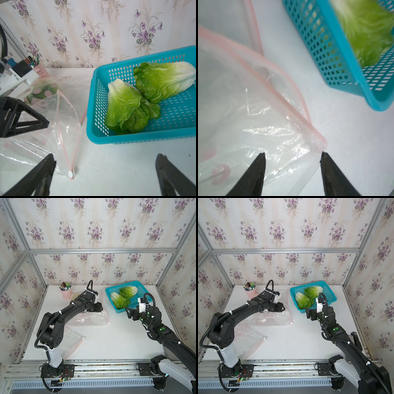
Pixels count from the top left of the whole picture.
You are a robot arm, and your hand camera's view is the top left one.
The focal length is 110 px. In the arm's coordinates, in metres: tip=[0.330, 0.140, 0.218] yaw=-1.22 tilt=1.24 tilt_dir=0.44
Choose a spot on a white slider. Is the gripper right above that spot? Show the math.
White slider: pixel (71, 173)
Spot straight below the gripper: (127, 191)
Offset right in the image ≈ -0.143 m
Offset up in the image ≈ 0.037 m
Image right, in the arm's axes = (cos(yaw), sin(yaw)) = (cos(-1.22), sin(-1.22)) = (0.344, -0.939)
Image up, in the arm's axes = (-sin(yaw), cos(yaw)) = (0.939, 0.344)
Move = offset right · image right + offset up · image up = -0.143 · (0.344, -0.939) + 0.037 · (0.939, 0.344) = (-0.014, 0.147) m
Goal = tip + move = (0.330, 0.140) + (-0.014, 0.147) = (0.316, 0.287) m
Distance to move = √((-0.014)² + 0.147²) = 0.148 m
Lined up (within 0.02 m)? 0.148 ≥ 0.02, so no
